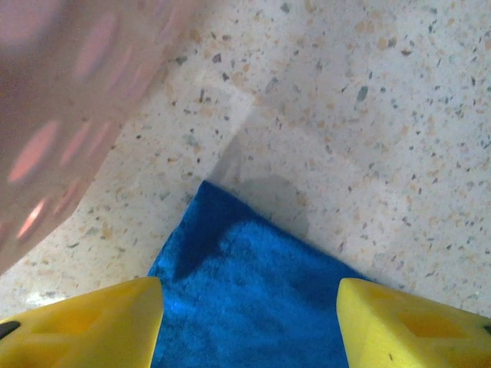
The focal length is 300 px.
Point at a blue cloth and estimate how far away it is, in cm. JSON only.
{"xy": [249, 291], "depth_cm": 10.7}
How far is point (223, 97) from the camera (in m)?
0.09
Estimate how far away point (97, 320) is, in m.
0.07
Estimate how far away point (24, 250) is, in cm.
9.1
